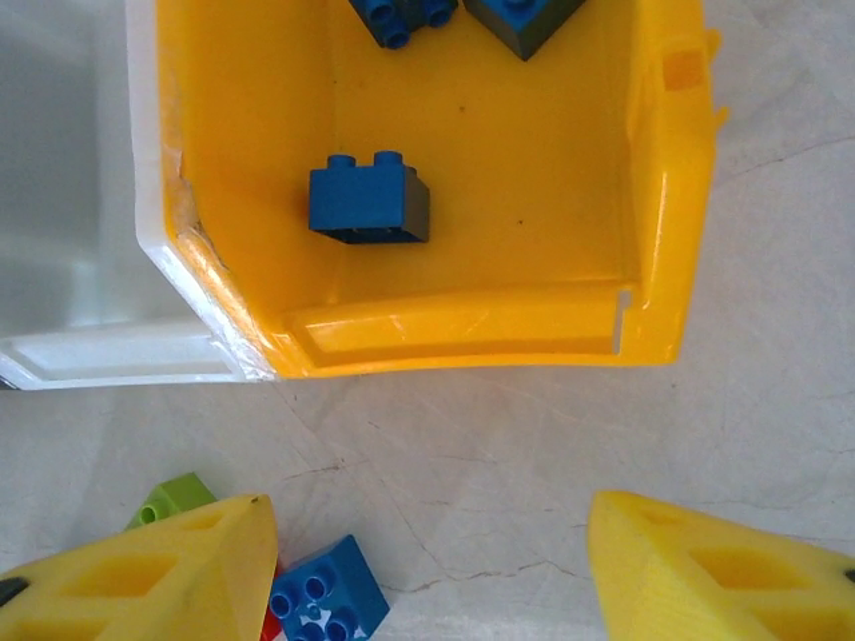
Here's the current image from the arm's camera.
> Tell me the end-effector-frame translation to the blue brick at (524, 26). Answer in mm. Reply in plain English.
Go 29 millimetres right, 83 millimetres up and 114 millimetres forward.
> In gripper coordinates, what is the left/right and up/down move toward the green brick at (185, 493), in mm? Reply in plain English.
Go 96 millimetres left and 81 millimetres down.
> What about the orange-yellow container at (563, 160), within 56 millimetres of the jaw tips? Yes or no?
No.
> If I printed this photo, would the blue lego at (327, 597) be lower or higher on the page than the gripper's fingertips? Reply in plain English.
In the photo, the blue lego at (327, 597) appears lower than the gripper's fingertips.
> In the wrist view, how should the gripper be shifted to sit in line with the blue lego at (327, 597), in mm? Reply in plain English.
Jog 34 millimetres left and 92 millimetres down.
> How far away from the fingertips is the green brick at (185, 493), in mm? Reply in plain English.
154 millimetres, roughly.
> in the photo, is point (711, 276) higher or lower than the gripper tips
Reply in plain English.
Point (711, 276) is higher in the photo.
